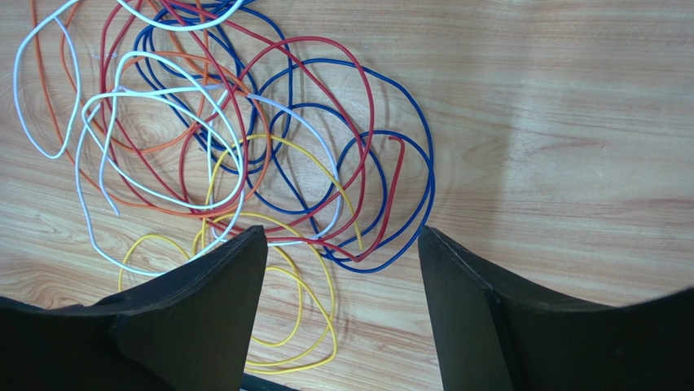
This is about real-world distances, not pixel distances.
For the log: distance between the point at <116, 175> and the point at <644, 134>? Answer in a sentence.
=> As the crow flies, the point at <116, 175> to the point at <644, 134> is 295 millimeters.
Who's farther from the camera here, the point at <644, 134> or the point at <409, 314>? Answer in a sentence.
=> Of the point at <644, 134> and the point at <409, 314>, the one with the larger depth is the point at <409, 314>.
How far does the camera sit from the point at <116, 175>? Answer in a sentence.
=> Along the camera's viewing axis, the point at <116, 175> is 237 millimeters out.
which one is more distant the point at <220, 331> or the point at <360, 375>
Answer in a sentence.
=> For the point at <220, 331> versus the point at <360, 375>, the deeper object is the point at <360, 375>.
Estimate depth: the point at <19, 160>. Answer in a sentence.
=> Measured from the camera, the point at <19, 160> is 261 millimeters away.
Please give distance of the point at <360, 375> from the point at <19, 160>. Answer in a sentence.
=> The Euclidean distance from the point at <360, 375> to the point at <19, 160> measures 292 millimeters.
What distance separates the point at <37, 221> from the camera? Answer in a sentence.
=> The camera is separated from the point at <37, 221> by 275 millimeters.
